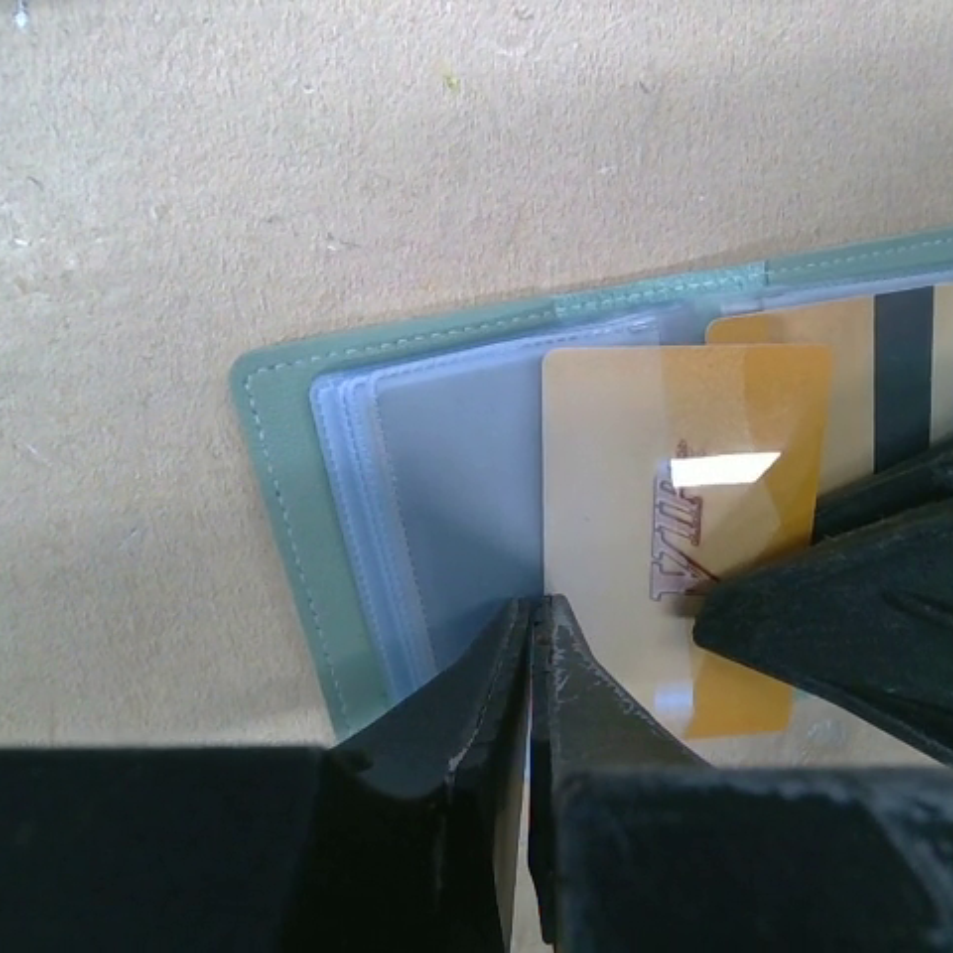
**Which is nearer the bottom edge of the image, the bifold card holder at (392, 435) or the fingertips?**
The fingertips are nearer the bottom of the image than the bifold card holder at (392, 435).

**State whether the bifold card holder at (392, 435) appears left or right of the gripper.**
For the bifold card holder at (392, 435), it's left.

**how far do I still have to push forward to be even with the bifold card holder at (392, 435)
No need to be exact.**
Around 2 cm forward.

